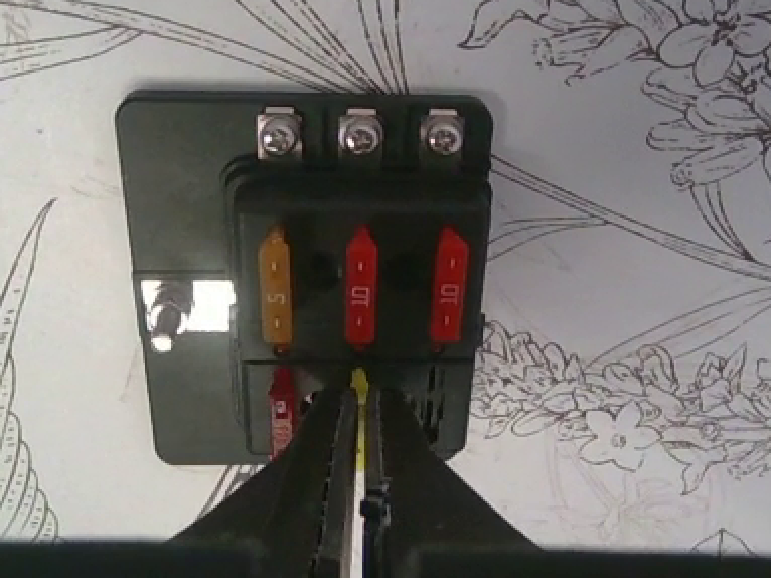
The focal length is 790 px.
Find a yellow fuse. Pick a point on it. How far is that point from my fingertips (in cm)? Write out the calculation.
Where the fingertips would meet: pixel (338, 405), depth ≈ 14.9 cm
Yellow fuse: pixel (274, 252), depth ≈ 14.0 cm
Forward = object depth − fingertip depth = 14.0 − 14.9 = -0.9 cm
Right of the fingertips ≈ -1.1 cm
Down from the fingertips ≈ -2.8 cm
Total distance = √(forward² + right² + down²) = √((-0.9)² + (-1.1)² + (-2.8)²) = 3.1 cm
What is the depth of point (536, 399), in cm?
18.7
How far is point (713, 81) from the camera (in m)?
0.153
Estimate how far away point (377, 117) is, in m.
0.147
